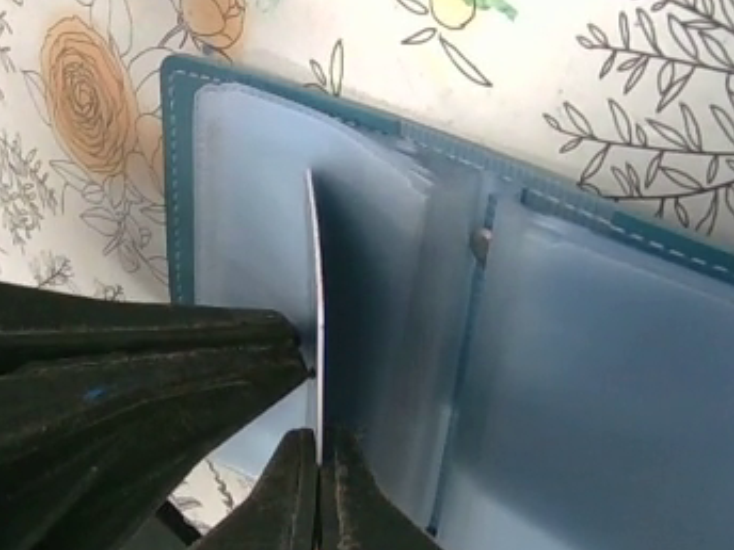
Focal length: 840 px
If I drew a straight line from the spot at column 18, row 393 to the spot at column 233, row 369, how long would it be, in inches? 1.6 in
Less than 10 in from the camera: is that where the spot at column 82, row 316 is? yes
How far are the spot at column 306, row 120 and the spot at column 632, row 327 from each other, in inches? 2.7 in
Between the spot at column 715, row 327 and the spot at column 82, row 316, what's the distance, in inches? 4.0 in
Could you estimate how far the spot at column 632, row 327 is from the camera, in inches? 4.8 in
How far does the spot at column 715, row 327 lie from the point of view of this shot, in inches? 4.5 in
